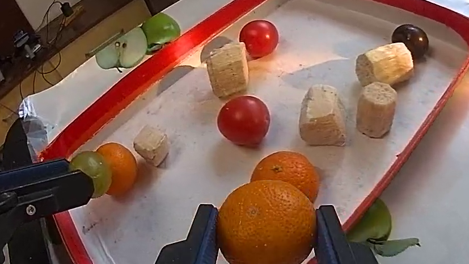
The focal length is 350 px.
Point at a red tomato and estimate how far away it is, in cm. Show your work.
Location: (243, 119)
Edge pixels: (217, 120), (269, 120)
Size in pixels = 269 − 217 = 52 px
Actual size ≈ 3.3 cm
Depth = focal length × actual size / size in pixels = 350 × 3.3 / 52 = 22.2 cm
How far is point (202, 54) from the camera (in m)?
0.305
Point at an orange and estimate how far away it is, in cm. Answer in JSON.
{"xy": [265, 221], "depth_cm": 10.8}
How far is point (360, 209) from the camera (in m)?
0.154
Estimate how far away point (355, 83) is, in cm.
24.4
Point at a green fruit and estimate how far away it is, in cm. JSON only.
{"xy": [89, 163], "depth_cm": 17.6}
